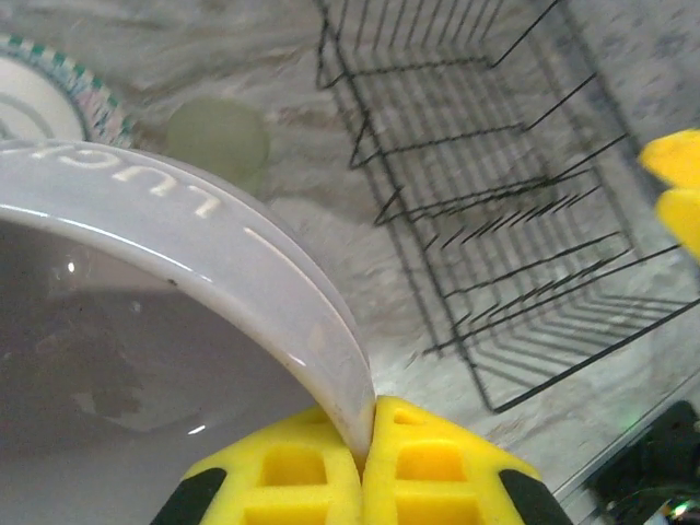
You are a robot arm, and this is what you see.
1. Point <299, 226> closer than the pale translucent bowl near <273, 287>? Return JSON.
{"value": false}
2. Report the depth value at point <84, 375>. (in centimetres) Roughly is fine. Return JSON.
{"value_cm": 12}
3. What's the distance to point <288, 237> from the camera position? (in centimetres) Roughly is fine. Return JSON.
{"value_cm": 8}
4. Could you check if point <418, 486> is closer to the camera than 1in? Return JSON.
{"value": false}
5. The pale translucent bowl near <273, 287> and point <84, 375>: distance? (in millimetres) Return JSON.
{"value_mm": 89}
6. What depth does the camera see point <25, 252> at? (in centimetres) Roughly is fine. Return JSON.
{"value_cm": 10}
